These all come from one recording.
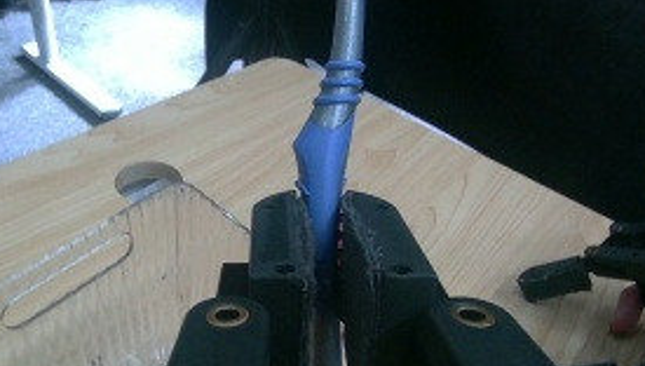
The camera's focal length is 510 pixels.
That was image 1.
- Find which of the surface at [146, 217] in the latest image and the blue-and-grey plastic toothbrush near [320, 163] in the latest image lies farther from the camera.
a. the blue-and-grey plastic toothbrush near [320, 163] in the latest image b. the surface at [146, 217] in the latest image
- b.
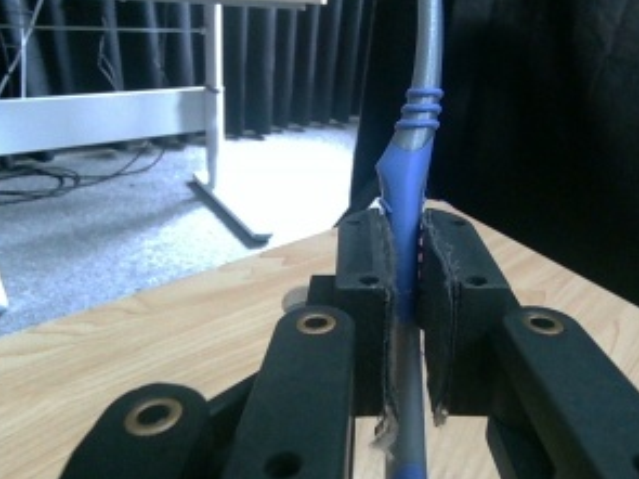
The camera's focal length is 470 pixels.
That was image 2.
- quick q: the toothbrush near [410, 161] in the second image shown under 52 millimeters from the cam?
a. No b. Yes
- a.
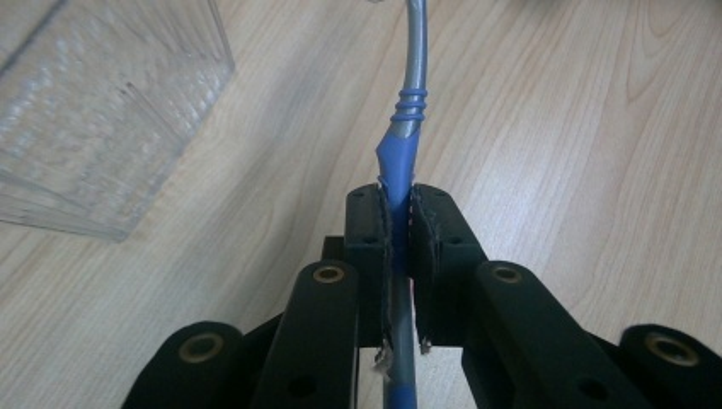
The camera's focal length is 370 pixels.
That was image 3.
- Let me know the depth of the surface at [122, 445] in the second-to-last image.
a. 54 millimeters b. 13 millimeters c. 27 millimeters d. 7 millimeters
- a.
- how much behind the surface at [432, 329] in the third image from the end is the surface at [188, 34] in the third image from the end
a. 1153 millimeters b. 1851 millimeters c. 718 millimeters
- b.
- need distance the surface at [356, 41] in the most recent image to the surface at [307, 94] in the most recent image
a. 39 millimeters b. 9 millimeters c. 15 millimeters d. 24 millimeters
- a.
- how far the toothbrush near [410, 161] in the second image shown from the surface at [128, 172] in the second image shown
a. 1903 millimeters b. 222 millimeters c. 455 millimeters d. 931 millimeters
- a.
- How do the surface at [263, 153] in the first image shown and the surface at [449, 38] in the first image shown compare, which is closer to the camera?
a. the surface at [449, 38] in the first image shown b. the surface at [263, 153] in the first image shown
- b.
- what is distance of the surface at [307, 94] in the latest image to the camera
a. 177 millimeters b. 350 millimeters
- a.
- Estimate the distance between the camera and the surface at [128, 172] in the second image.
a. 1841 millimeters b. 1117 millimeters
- a.
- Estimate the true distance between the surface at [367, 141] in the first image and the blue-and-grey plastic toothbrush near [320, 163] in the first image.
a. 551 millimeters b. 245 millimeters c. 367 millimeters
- c.
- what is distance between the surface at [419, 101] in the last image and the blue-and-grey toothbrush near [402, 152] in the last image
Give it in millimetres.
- 16 millimeters
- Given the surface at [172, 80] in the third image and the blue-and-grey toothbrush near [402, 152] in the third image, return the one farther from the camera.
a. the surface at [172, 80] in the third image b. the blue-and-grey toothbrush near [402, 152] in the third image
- a.
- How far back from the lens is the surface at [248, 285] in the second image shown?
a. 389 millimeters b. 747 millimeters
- a.
